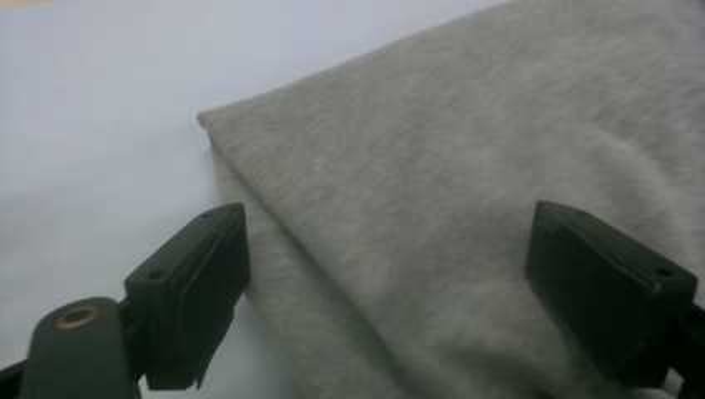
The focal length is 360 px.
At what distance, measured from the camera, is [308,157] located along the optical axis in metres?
0.10

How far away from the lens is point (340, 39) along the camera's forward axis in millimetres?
170

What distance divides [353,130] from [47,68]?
0.14m

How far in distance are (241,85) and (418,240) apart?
0.353 ft

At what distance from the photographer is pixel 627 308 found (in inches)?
2.44

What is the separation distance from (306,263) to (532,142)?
2.78 inches

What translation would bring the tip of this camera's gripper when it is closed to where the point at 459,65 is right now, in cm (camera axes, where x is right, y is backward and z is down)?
(3.1, -2.2, -5.8)

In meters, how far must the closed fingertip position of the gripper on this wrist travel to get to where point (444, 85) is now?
0.05

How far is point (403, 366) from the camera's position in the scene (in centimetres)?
7.8

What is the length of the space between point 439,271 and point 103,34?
0.18 metres

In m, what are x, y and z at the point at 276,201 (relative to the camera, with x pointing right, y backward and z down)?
(-0.020, -0.095, 0.001)

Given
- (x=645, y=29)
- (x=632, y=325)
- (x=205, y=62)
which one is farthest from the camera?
(x=205, y=62)

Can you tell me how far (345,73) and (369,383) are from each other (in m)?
0.09

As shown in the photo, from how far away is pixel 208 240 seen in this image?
0.08 m

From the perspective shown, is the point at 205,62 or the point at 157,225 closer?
the point at 157,225

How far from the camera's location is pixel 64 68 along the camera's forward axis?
151mm

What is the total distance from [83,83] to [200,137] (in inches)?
2.28

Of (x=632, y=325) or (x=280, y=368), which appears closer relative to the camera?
(x=632, y=325)

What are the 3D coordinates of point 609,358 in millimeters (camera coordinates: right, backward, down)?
(47, -66, 29)

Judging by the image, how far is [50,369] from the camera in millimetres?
49

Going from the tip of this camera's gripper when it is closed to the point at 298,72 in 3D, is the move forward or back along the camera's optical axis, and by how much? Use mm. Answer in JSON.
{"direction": "forward", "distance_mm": 45}

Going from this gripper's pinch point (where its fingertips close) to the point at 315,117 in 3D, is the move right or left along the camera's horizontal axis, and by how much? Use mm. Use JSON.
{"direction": "left", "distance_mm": 21}

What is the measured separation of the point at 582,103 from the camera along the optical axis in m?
0.10

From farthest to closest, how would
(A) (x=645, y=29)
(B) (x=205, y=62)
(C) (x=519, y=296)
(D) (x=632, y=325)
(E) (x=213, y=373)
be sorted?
1. (B) (x=205, y=62)
2. (A) (x=645, y=29)
3. (E) (x=213, y=373)
4. (C) (x=519, y=296)
5. (D) (x=632, y=325)

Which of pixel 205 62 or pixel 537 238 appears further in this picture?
pixel 205 62

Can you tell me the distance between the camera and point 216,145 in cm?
10.5

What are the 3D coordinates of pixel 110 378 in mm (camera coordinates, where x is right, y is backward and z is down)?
(-32, -48, 24)
